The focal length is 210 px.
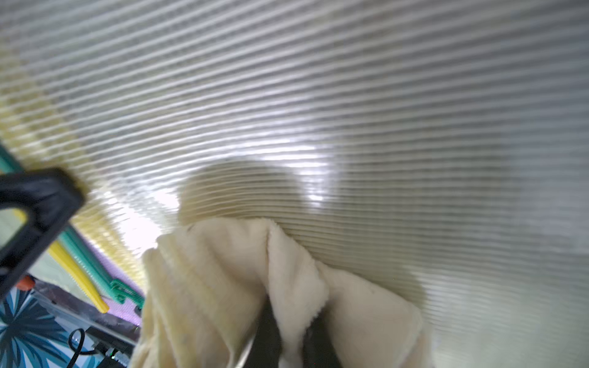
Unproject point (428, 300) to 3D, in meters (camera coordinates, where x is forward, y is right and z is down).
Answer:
(0.079, 0.053, 0.042)

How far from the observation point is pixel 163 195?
87 mm

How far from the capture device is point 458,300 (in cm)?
7.5

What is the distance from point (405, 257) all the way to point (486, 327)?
0.143ft

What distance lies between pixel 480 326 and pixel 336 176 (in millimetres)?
80

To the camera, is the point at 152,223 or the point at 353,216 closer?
the point at 353,216

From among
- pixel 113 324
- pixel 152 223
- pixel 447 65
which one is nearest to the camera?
pixel 447 65

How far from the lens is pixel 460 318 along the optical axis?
7.9 cm

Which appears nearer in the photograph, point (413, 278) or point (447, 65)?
point (447, 65)

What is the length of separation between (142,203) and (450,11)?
0.12 metres

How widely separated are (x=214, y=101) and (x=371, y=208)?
0.187 ft

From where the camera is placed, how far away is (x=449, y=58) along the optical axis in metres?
0.04

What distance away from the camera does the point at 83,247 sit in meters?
0.17

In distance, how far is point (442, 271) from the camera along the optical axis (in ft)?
0.23

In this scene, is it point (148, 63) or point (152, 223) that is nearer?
point (148, 63)

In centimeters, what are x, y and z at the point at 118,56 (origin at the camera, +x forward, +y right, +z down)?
(6.1, -5.1, -3.5)

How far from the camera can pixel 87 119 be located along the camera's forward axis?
75mm

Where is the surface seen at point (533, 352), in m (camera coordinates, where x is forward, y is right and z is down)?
(0.077, 0.092, 0.060)

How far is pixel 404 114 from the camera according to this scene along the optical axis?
0.05m

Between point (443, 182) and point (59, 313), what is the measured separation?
0.64 meters

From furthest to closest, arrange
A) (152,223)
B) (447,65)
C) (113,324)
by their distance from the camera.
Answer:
(113,324) > (152,223) > (447,65)

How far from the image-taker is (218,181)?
7.7 cm
